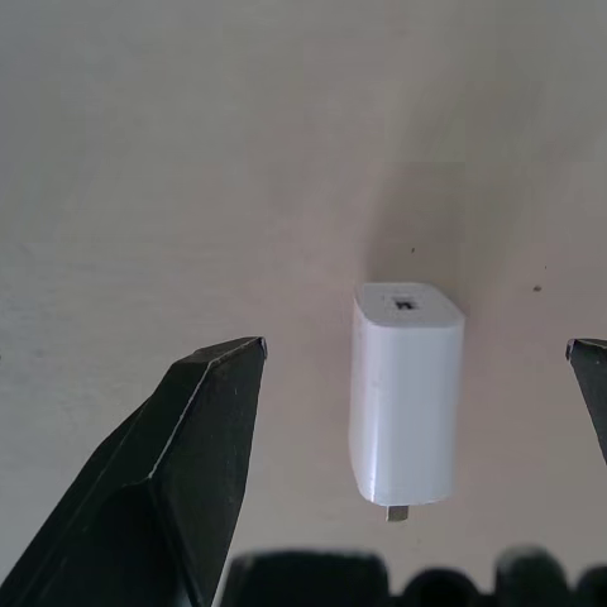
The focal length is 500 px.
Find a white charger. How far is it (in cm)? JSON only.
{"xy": [406, 386], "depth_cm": 11.6}
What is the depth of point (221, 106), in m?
0.125
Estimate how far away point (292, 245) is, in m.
0.139
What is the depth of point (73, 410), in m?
0.143
